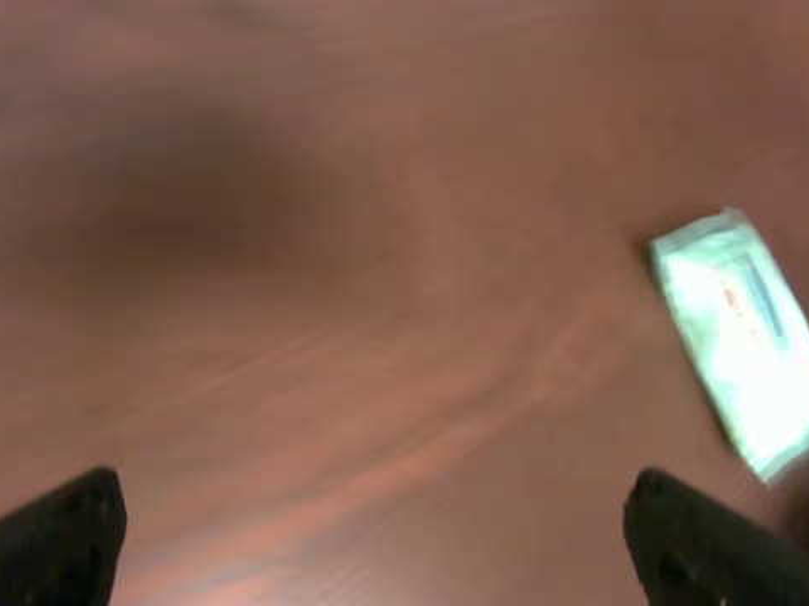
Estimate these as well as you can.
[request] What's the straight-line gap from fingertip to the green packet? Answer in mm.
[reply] 284 mm
